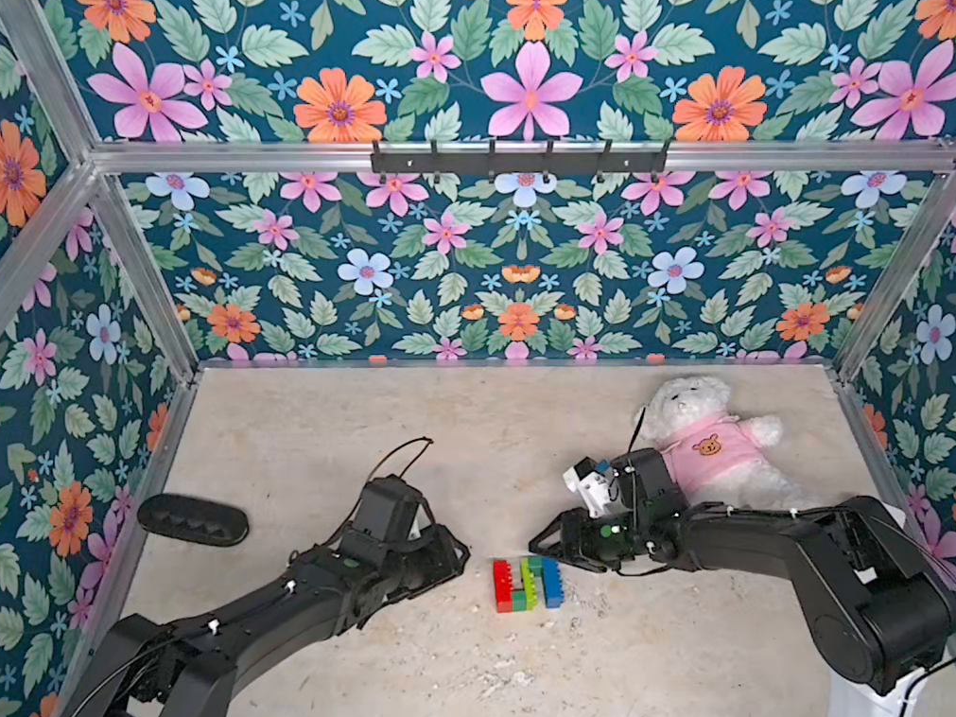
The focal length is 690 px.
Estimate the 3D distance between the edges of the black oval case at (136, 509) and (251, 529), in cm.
17.2
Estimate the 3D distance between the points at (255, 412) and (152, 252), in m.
0.294
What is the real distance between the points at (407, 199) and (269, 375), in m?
0.418
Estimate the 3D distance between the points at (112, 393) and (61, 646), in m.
0.371
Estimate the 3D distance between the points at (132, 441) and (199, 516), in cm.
22.4
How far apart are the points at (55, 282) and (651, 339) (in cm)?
91.9
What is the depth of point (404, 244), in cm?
107.6
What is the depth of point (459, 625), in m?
0.925
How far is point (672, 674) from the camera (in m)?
0.885
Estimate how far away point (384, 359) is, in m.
1.257
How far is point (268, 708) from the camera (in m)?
0.859
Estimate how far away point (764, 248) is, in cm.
108.5
